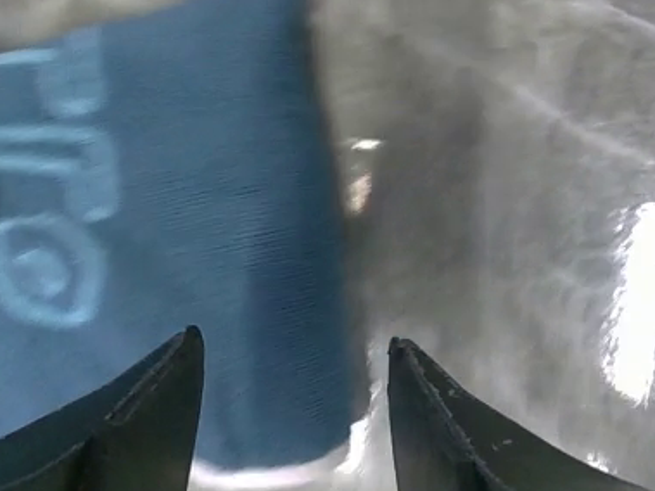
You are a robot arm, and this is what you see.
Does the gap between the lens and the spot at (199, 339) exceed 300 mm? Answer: no
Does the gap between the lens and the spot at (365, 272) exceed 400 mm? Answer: no
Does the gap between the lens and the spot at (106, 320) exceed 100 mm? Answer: yes
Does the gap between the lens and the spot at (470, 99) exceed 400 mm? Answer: no
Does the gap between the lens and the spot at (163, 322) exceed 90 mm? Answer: yes
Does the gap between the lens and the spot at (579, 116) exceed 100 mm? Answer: yes
